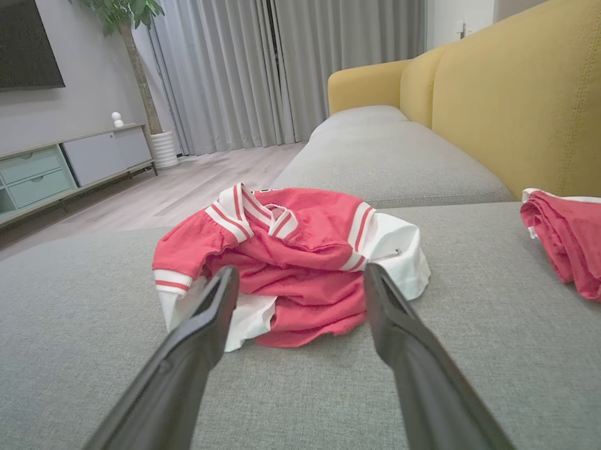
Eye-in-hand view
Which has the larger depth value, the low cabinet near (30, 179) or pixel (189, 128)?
pixel (189, 128)
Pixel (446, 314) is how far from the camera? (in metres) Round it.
~0.24 metres
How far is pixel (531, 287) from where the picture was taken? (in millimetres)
~259 millimetres
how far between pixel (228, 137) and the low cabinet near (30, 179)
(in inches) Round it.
~92 inches
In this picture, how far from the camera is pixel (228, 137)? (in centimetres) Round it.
~393 centimetres
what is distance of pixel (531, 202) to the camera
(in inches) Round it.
~12 inches
